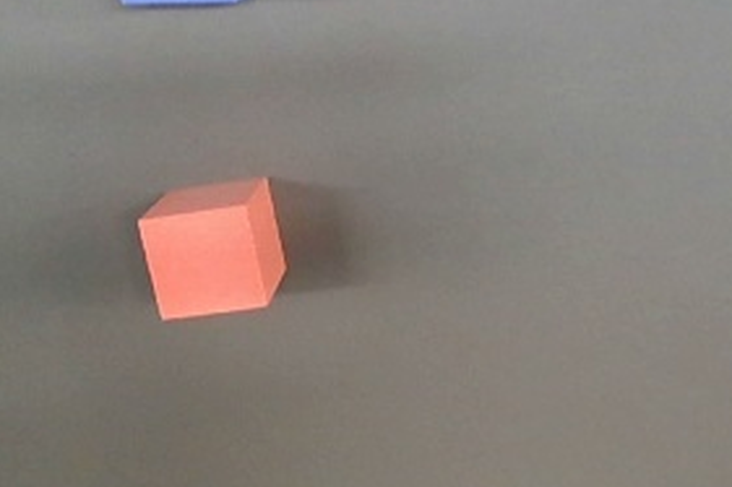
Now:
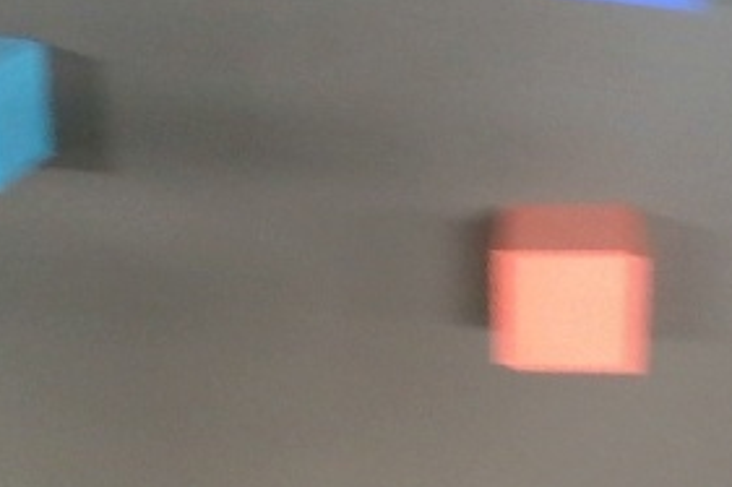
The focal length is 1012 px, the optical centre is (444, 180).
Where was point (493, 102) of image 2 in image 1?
[132, 103]
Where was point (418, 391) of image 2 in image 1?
[128, 363]
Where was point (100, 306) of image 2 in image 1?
out of view
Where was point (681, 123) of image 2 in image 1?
[285, 99]
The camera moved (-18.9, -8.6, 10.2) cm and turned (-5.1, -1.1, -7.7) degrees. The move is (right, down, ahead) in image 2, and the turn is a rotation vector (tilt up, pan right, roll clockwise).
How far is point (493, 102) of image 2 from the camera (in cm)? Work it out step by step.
In image 1: (132, 103)
Lens distortion: small
Corrected for the turn = (132, 103) rotated by (5.1, 1.1, 7.7) degrees = (169, -28)
Parallax in x = 169 - 493 = -324 px
Pixels from centre = 169 - 444 = -275 px
Depth = (focal length * move right - pixels from centre * move ahead) / parallax = (1012 * (-18.9) - (-275) * 10.2) / (-324) = (-19126.8 - (-2805)) / (-324) = -16321.8 / (-324) = 50.4 cm
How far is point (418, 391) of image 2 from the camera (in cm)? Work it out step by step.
In image 1: (128, 363)
Lens distortion: small
Corrected for the turn = (128, 363) rotated by (5.1, 1.1, 7.7) degrees = (137, 229)
Parallax in x = 137 - 418 = -281 px
Pixels from centre = 137 - 444 = -307 px
Depth = (focal length * move right - pixels from centre * move ahead) / parallax = (1012 * (-18.9) - (-307) * 10.2) / (-281) = (-19126.8 - (-3131.4)) / (-281) = -15995.4 / (-281) = 56.9 cm
